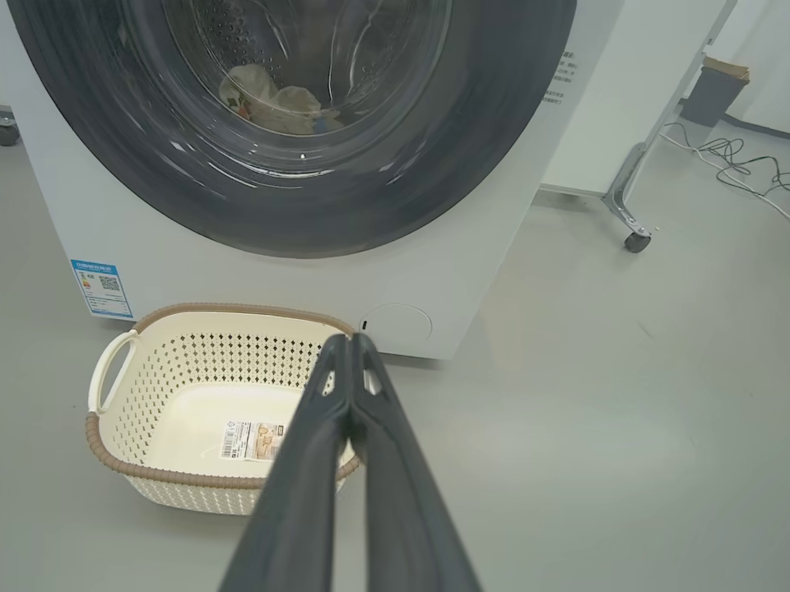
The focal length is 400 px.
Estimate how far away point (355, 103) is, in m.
0.464
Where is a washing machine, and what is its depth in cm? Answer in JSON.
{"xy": [291, 149], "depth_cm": 46.2}
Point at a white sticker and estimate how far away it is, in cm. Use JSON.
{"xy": [251, 438], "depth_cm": 54.3}
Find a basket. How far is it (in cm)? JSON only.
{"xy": [188, 422], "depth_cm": 55.3}
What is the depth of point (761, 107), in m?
2.687
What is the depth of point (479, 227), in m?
0.492
